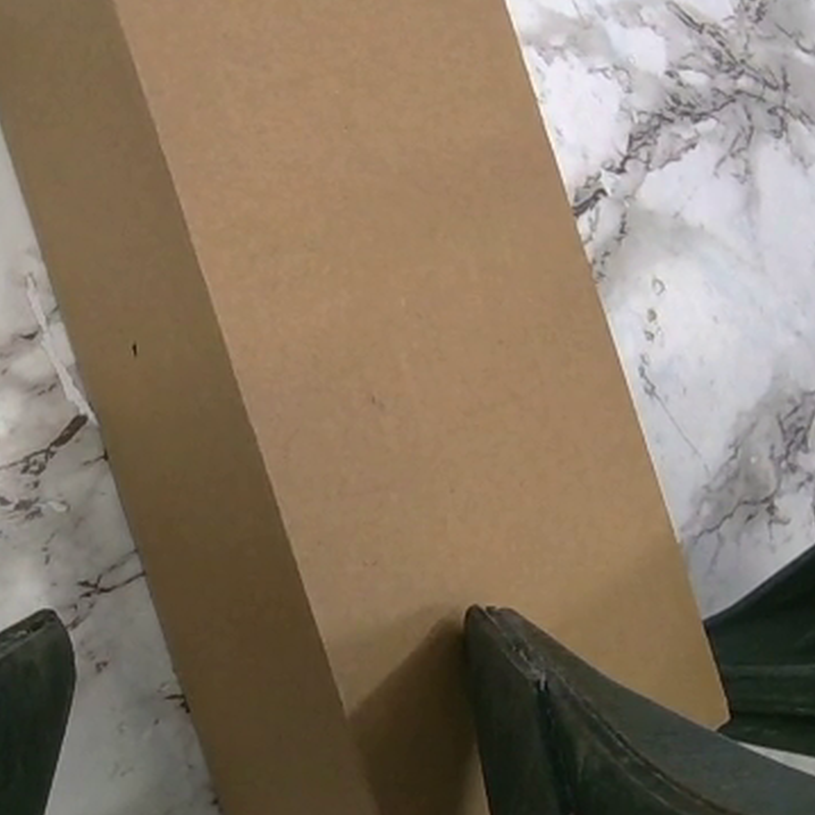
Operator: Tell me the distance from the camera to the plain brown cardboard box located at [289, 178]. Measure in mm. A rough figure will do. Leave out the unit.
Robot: 144
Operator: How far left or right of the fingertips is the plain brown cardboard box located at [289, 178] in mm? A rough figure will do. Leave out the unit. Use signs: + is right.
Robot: 4
